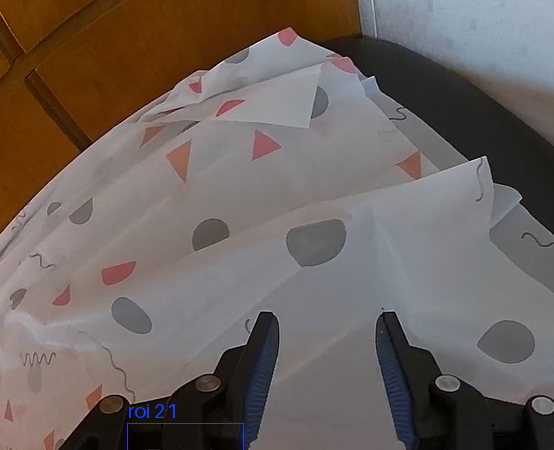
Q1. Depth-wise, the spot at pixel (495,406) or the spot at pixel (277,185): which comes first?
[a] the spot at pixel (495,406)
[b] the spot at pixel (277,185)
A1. a

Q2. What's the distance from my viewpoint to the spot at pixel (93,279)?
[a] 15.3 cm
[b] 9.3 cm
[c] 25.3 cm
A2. c

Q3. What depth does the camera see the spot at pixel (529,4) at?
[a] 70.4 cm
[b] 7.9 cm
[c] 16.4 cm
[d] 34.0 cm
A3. c

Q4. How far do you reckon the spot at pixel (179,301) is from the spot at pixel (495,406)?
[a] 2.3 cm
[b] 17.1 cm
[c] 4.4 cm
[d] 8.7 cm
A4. b

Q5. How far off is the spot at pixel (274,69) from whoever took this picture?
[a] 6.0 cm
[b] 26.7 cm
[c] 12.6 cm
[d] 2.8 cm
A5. b

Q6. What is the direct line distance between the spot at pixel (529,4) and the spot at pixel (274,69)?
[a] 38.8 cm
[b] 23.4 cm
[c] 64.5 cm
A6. b

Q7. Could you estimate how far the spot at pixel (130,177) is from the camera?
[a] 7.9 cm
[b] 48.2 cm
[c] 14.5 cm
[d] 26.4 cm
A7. d

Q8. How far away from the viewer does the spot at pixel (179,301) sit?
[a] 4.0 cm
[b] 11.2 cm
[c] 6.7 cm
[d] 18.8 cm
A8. d

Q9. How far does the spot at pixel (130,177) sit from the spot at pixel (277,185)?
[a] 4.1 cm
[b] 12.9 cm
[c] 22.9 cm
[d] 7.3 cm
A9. b

